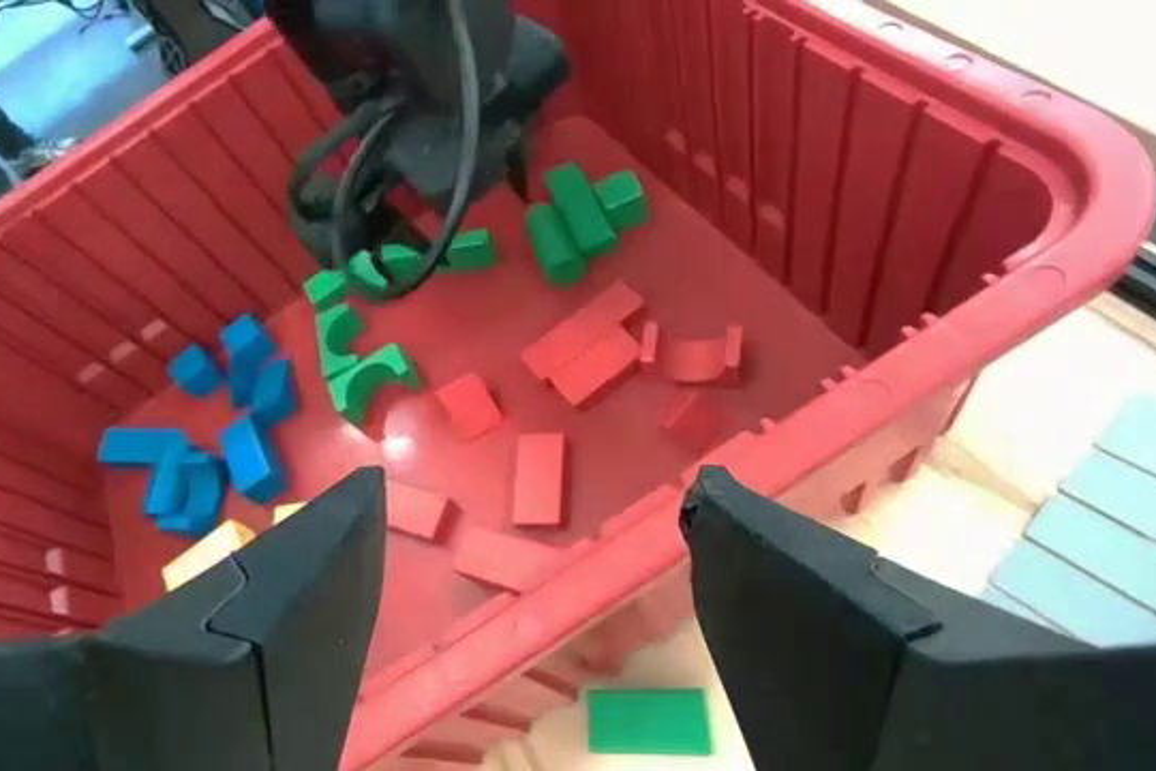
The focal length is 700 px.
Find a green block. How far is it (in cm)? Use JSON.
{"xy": [641, 720], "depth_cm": 36.0}
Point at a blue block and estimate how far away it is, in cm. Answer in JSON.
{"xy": [131, 446], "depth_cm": 55.8}
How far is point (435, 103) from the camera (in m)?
0.31
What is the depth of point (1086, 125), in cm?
23.4
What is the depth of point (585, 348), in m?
0.47
